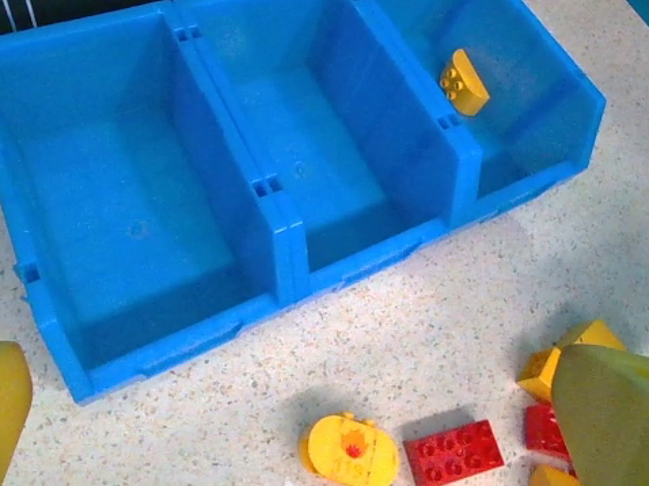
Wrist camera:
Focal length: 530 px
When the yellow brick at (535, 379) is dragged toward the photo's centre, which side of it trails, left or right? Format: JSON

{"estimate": "right"}

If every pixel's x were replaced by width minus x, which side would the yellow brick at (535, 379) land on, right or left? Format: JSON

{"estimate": "left"}

